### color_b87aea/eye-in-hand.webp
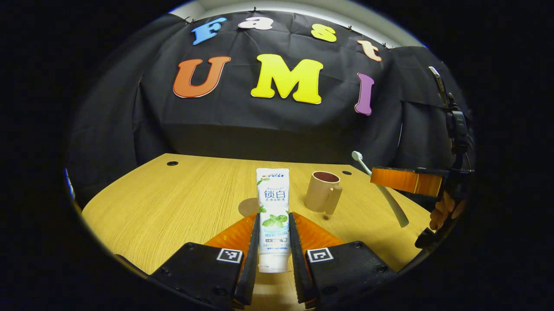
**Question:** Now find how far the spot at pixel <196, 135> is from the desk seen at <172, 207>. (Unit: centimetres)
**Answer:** ~42.0 cm

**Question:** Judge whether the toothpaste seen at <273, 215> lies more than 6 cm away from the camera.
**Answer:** Yes.

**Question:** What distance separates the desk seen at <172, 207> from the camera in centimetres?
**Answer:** Depth: 23.5 cm.

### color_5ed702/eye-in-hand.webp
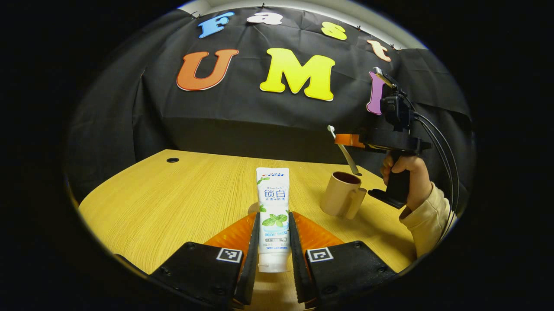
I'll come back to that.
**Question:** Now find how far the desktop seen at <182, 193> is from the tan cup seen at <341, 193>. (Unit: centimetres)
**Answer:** 35.1 cm or so.

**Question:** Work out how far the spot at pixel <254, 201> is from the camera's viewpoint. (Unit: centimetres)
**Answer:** Roughly 29.8 cm.

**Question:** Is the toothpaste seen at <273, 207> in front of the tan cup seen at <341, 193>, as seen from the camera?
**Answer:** Yes.

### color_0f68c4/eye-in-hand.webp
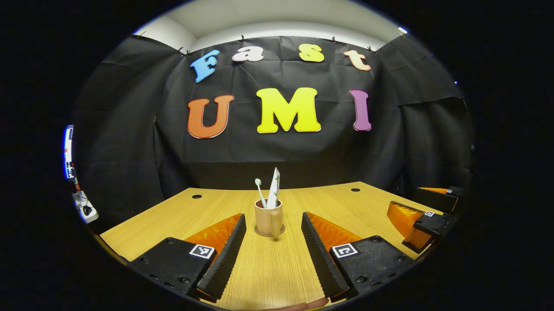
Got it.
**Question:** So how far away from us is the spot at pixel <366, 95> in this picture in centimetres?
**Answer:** It's roughly 63.2 cm from the lens.

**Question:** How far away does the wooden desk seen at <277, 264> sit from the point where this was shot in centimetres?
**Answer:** Its depth is about 20.3 cm.

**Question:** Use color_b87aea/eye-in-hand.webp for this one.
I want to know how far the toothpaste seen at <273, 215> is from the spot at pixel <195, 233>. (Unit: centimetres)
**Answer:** Somewhere around 18.2 cm.

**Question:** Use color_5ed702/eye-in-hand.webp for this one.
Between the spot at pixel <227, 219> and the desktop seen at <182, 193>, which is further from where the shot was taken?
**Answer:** The desktop seen at <182, 193> is further away.

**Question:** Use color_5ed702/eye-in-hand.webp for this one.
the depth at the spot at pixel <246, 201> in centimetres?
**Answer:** Maybe 29.4 cm.

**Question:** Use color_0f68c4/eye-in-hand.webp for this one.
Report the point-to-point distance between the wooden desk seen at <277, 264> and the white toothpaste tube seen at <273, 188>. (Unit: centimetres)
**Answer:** approx 20.6 cm

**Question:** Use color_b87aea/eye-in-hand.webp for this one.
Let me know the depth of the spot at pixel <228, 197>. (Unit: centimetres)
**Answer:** Approximately 32.7 cm.

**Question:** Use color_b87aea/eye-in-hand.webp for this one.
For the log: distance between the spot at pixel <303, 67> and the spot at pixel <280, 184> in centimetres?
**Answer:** 69.2 cm

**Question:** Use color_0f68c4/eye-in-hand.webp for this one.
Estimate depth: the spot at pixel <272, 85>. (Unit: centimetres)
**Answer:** Depth: 67.3 cm.

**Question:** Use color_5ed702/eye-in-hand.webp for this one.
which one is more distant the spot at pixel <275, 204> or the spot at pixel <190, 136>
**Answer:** The farther one is the spot at pixel <190, 136>.

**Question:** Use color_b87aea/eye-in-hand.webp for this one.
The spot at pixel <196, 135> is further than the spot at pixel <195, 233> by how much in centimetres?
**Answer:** Roughly 36.0 cm.

